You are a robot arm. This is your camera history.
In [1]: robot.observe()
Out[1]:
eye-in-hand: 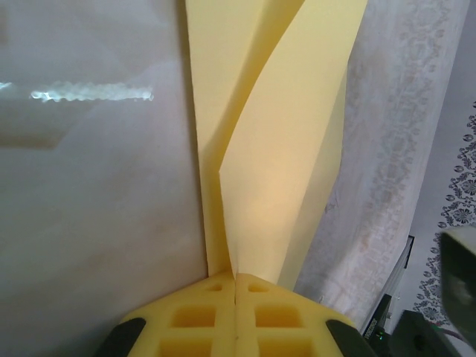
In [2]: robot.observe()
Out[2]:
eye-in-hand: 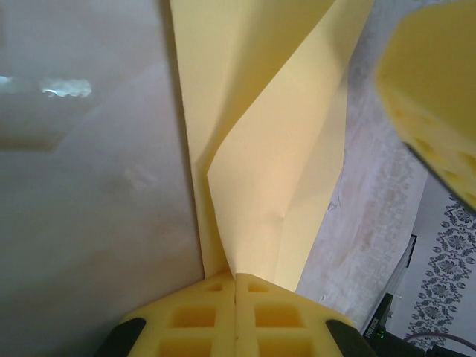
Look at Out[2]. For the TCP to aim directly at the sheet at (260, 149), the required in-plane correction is 8 mm to the right and 41 mm up.
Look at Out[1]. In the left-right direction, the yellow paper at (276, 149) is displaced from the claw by 14 mm to the right.
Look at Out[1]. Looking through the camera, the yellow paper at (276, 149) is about 99 mm away.
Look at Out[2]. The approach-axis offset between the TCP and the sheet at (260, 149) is 18 mm.
